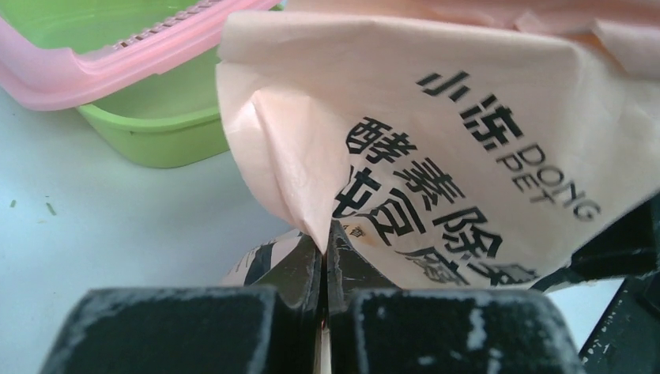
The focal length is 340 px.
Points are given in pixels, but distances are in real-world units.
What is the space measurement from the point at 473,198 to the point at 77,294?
27.4 cm

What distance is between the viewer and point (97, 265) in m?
0.259

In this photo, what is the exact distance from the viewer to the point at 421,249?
162 millimetres

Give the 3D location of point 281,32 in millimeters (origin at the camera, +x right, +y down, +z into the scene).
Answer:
(-14, -45, 98)

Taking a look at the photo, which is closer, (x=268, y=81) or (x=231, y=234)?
(x=268, y=81)

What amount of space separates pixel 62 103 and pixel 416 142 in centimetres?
27.3

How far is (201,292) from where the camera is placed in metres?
0.034

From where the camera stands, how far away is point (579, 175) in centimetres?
11.3

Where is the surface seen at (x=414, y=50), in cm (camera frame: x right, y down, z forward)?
(2.5, -4.0, 9.9)

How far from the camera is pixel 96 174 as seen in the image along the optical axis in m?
0.312

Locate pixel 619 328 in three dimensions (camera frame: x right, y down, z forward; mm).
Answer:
(274, 134, 318)

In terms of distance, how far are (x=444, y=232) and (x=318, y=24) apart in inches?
4.11

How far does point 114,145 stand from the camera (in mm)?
303

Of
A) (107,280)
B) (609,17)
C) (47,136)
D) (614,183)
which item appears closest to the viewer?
(609,17)

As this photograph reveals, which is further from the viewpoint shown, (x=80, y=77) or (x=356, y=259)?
(x=80, y=77)

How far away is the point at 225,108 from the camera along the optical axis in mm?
104

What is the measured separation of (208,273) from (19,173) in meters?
0.195

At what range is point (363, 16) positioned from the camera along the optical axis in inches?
3.76

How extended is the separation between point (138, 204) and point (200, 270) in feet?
0.289

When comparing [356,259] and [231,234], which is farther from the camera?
[231,234]

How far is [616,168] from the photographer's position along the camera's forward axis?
0.106m

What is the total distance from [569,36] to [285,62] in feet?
0.262

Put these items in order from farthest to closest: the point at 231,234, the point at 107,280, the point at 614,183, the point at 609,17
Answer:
the point at 231,234 > the point at 107,280 > the point at 614,183 > the point at 609,17
